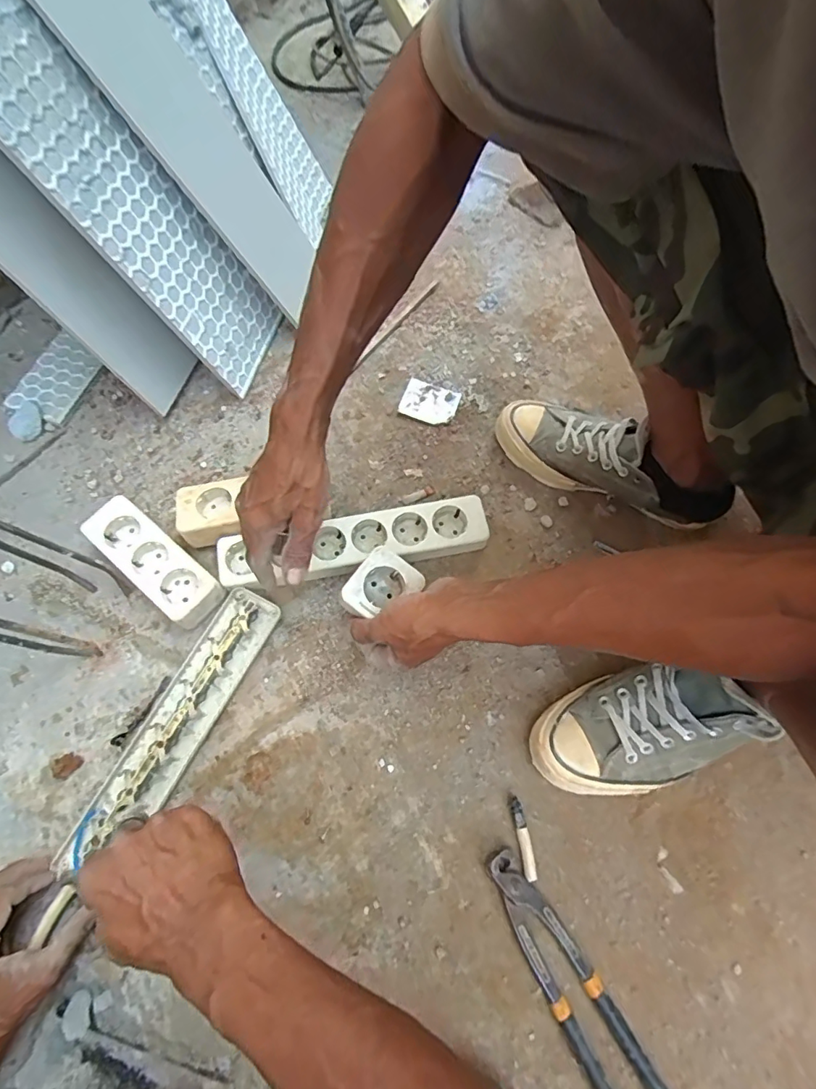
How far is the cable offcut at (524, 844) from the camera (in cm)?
44.9
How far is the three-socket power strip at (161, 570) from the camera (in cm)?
53.0
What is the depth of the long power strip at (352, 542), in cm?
54.8
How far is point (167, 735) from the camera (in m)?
0.465
